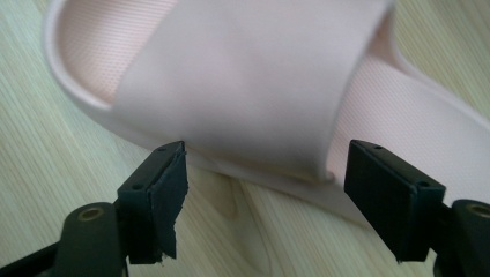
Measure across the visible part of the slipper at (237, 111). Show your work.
Real size ≈ 24.2 cm
Edge pixels: (84, 111), (473, 111)
Size in pixels = 473 − 84 = 389 px
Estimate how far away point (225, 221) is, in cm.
14.4
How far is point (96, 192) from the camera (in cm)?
13.6
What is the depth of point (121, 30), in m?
0.131
